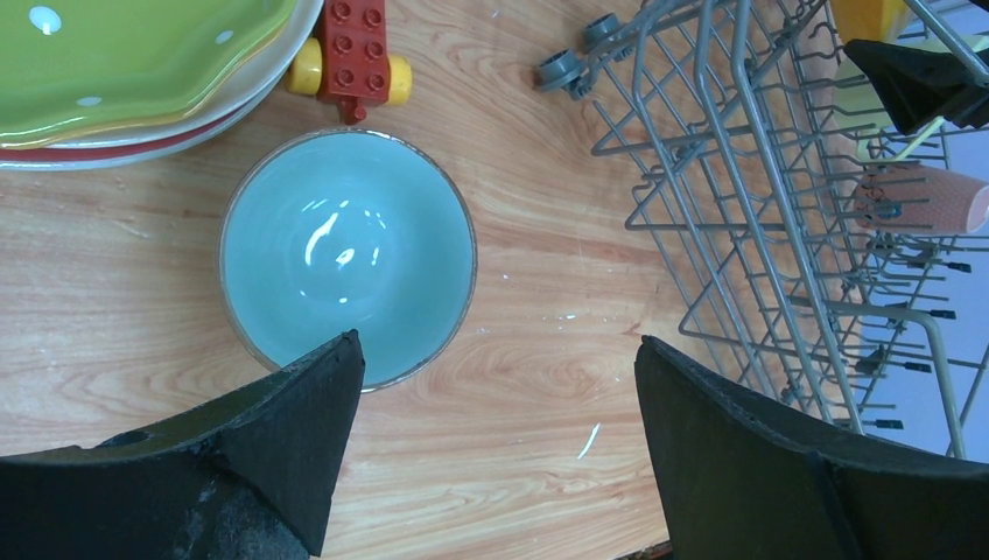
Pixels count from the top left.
The answer for where the bowl at <348, 251> is vertically in the image relative to the lime-green dotted plate at <111, 63> is down.
The side of the image the lime-green dotted plate at <111, 63> must move toward to reach the bowl at <348, 251> is the right.
toward the bowl at <348, 251>, the camera-relative depth direction for the lime-green dotted plate at <111, 63>: farther
